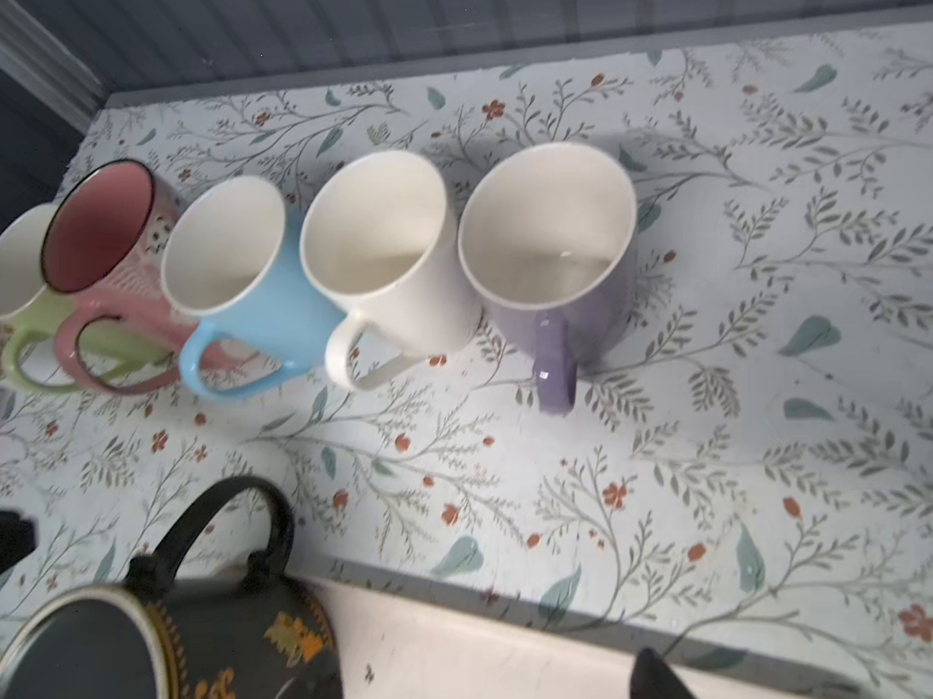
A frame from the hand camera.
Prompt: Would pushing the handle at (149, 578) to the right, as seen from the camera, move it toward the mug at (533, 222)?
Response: yes

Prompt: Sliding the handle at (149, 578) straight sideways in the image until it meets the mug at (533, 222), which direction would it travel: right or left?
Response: right

